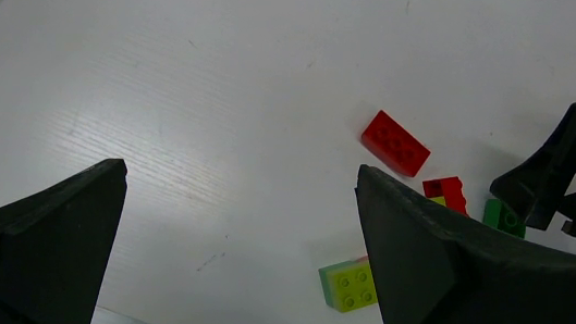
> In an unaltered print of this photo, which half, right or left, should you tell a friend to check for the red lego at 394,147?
right
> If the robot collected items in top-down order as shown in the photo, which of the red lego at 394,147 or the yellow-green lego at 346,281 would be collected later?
the yellow-green lego
